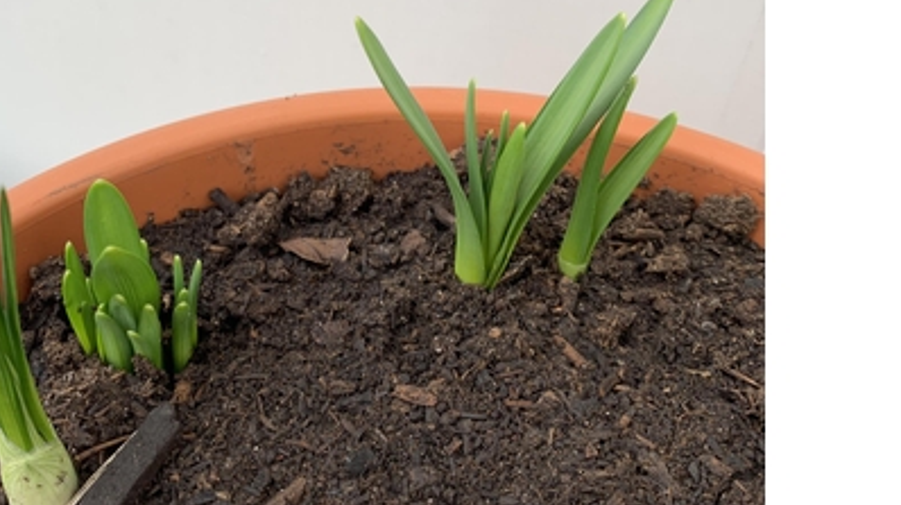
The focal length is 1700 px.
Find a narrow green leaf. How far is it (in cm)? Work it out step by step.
Pixel: (555, 137)
Opposite edges: (487, 286), (614, 16)
Size in pixels = √((614 - 487)² + (286 - 16)²) = 298 px
Actual size ≈ 9.1 cm
Distance = focal length × actual size / size in pixels = 1700 × 9.1 / 298 = 51.9 cm
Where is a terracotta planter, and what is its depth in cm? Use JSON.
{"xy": [270, 164], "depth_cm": 60.9}
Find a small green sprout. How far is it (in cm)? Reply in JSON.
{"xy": [3, 363], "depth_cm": 45.1}
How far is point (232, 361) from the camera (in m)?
0.546
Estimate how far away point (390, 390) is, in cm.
53.0
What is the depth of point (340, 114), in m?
0.608
